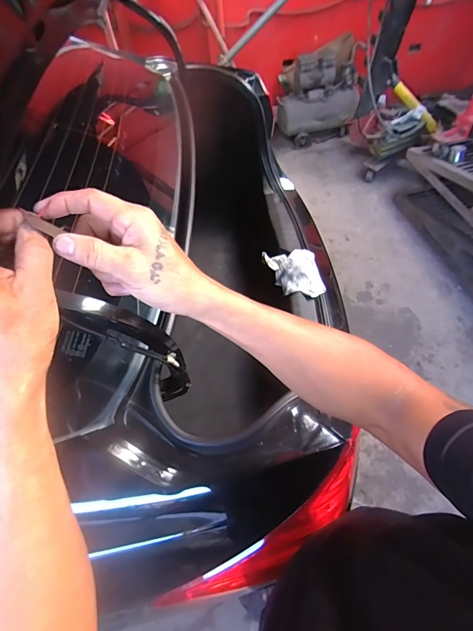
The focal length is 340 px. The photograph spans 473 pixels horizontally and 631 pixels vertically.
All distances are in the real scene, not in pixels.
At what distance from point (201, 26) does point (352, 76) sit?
0.988 metres

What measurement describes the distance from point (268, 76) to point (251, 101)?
159.8 centimetres

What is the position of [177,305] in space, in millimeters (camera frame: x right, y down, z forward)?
(-53, -9, 302)

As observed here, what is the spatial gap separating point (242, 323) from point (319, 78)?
246.3 cm

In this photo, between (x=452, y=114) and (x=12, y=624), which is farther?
(x=452, y=114)

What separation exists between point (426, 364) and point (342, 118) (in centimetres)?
178.4

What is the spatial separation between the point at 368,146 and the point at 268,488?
222.4 centimetres

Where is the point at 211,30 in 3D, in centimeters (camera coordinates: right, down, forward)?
(-14.5, -168.8, 200.8)

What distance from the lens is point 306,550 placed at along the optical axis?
41.8cm

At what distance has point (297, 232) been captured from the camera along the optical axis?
1177mm

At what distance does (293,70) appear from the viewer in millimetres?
2246

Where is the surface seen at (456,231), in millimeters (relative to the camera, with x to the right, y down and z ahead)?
(1165, -444, 1795)

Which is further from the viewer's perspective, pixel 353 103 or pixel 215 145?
pixel 353 103

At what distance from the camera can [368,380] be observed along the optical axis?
0.340m

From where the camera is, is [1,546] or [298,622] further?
[298,622]

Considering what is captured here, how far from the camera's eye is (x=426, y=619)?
8.04 inches

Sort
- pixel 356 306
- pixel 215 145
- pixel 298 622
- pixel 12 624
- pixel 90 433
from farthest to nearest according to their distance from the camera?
pixel 356 306 → pixel 215 145 → pixel 90 433 → pixel 298 622 → pixel 12 624

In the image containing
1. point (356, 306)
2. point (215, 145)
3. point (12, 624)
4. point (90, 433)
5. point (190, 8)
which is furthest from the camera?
point (190, 8)

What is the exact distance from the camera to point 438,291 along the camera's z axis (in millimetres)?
1761

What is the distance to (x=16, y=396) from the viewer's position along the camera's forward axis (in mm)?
256

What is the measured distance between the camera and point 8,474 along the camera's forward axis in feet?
0.822

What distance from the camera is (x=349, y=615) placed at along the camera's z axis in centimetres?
25.6

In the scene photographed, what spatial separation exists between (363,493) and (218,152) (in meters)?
1.388
